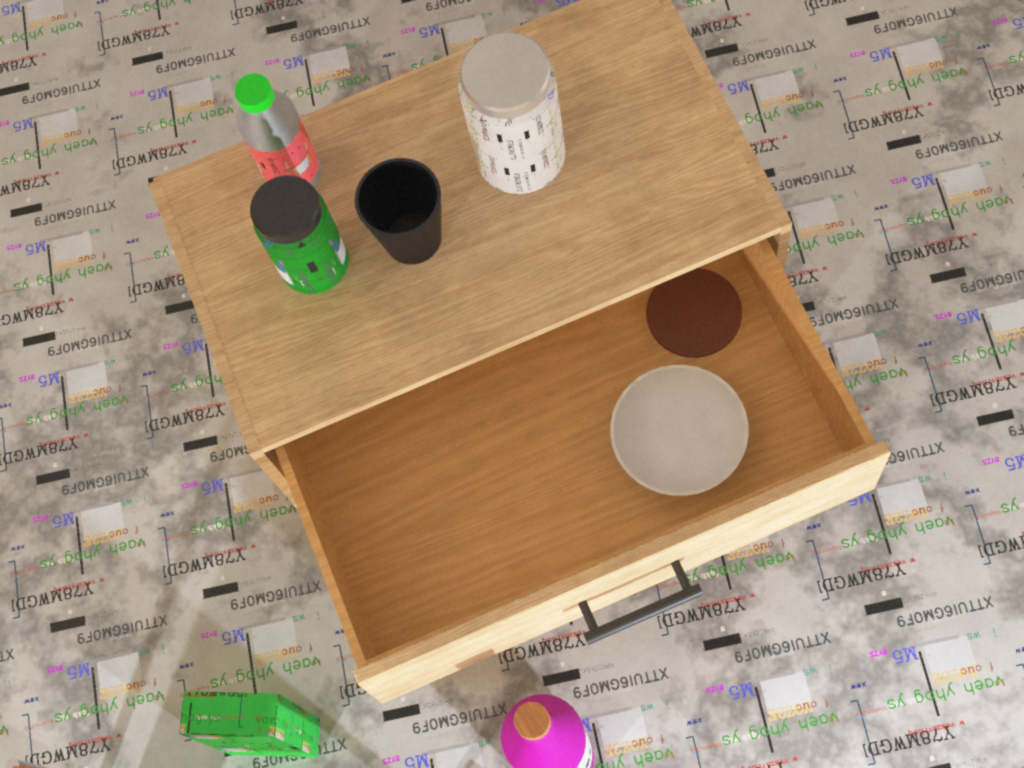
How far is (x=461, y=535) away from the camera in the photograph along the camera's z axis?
4.526ft

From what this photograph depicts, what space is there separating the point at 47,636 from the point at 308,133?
650 millimetres

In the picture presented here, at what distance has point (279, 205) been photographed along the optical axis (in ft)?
4.062

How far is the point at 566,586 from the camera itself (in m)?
1.243

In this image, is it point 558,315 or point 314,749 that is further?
point 314,749

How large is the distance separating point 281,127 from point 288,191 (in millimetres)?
65

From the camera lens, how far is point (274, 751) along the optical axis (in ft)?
5.072

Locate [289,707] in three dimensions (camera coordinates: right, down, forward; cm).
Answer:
(-21.3, 31.0, 147.2)

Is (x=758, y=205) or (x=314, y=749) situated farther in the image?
(x=314, y=749)

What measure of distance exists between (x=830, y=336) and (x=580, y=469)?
435 millimetres

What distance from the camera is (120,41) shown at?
1.908 m

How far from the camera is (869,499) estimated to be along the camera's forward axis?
1623mm

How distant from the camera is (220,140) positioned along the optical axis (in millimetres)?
1846

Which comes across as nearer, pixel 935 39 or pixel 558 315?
pixel 558 315

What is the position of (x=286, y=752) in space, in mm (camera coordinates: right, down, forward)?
(-228, 372, 1551)

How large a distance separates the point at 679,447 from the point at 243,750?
0.550 metres

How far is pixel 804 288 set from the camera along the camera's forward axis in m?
1.710
